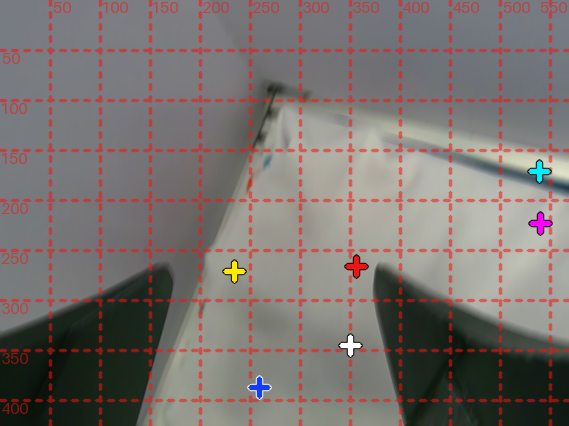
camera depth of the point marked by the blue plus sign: 304 mm.
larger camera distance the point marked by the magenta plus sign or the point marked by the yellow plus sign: The point marked by the yellow plus sign.
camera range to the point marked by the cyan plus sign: 296 mm.
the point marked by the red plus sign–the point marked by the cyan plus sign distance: 178 mm.
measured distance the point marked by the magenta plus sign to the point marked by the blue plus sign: 269 mm.
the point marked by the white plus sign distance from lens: 286 mm.
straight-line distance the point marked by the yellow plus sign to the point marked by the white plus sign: 125 mm.
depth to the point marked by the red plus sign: 297 mm.
